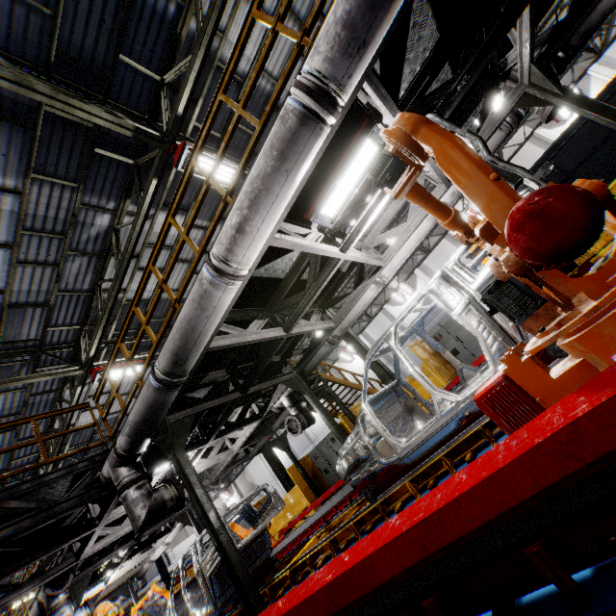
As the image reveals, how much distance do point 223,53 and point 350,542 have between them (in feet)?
34.1

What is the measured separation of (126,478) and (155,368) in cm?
243

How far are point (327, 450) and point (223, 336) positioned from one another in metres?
11.0

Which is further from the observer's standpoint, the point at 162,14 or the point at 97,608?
the point at 97,608

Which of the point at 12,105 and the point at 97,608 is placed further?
the point at 97,608

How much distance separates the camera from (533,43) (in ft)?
15.0

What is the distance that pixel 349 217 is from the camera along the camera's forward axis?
5387 mm

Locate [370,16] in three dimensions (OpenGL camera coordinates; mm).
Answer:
(504, 2365, -2502)

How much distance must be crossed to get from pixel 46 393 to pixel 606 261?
14708 millimetres

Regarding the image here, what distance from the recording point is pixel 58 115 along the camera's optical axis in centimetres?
619

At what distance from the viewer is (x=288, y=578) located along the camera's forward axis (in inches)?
228

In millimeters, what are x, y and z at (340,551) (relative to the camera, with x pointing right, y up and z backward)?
(498, -3757, -4762)

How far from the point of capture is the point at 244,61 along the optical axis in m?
7.67

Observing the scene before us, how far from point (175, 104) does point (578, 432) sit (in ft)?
26.5

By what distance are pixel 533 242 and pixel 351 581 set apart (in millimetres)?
1700

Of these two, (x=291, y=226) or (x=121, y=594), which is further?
(x=121, y=594)

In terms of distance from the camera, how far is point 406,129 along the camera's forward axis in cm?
208

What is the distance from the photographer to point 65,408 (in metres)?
6.79

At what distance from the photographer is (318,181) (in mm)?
4887

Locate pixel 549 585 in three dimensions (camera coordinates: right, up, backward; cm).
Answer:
(110, -127, -141)

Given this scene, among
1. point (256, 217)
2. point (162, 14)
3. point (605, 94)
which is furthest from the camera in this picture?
point (605, 94)

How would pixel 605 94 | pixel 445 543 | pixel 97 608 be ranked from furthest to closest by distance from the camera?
pixel 605 94 > pixel 97 608 > pixel 445 543

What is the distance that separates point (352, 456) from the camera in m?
4.69
